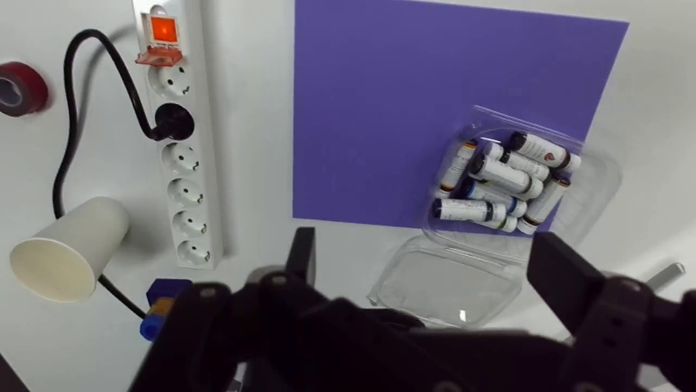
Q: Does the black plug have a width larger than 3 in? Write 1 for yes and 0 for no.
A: 0
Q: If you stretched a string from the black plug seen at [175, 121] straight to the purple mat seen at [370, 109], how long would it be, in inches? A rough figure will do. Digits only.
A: 8
